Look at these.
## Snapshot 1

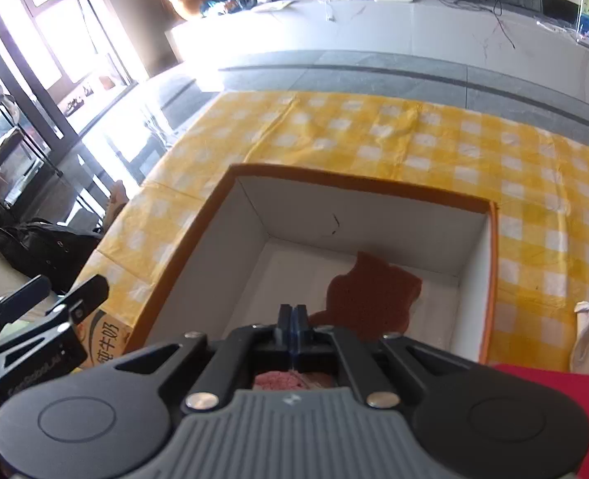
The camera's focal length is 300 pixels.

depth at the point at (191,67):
1.87 m
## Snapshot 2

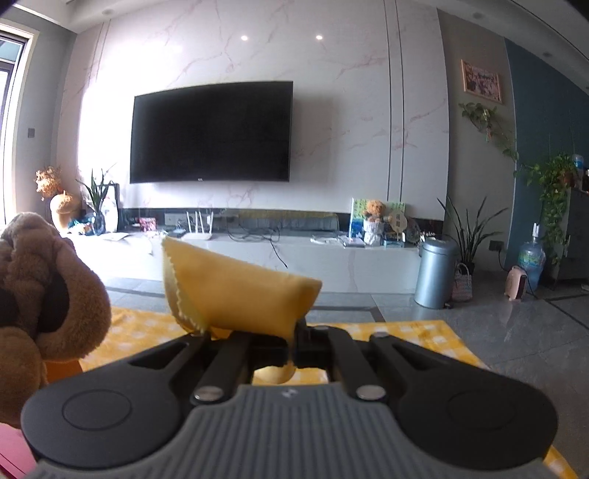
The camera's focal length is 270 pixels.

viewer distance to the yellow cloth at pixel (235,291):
0.09 m
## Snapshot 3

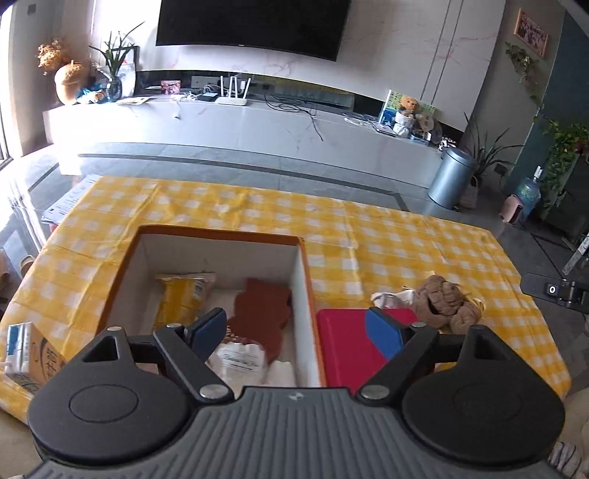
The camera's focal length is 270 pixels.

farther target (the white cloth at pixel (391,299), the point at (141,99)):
the point at (141,99)
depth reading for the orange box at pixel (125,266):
0.27 m
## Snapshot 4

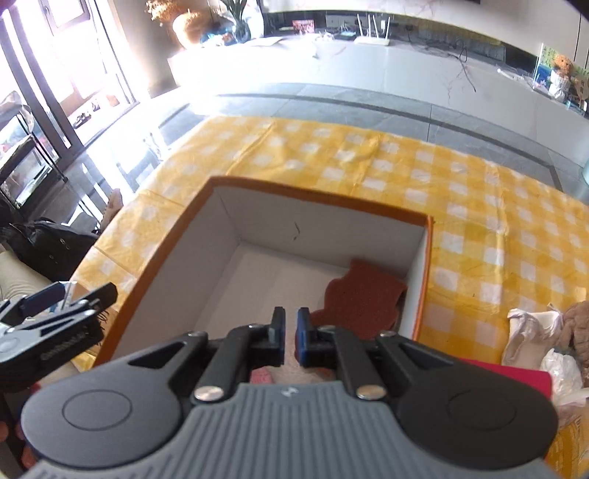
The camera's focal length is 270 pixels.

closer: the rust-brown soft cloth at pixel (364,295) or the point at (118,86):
the rust-brown soft cloth at pixel (364,295)
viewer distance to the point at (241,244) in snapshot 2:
1.70 m
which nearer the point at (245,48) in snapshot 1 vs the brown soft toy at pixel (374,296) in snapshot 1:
the brown soft toy at pixel (374,296) in snapshot 1
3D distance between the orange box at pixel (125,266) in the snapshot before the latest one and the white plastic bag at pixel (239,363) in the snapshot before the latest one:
0.17 m
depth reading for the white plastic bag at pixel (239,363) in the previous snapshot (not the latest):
0.24 m
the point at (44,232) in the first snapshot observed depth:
0.62 m
